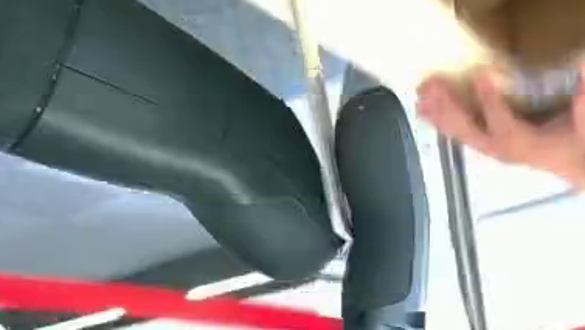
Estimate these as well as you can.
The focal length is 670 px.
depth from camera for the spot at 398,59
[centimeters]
~48.4 centimeters.
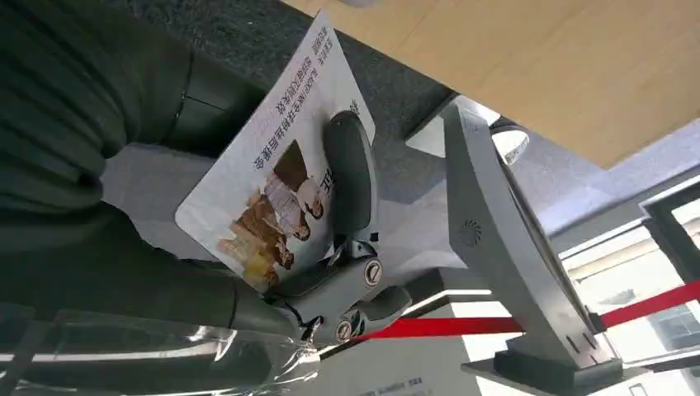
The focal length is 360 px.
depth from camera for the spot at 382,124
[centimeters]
~140.7 centimeters.
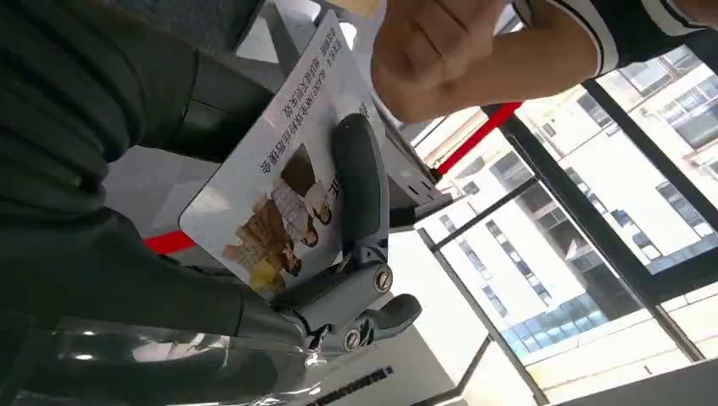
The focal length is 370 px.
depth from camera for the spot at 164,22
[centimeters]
~120.0 centimeters.
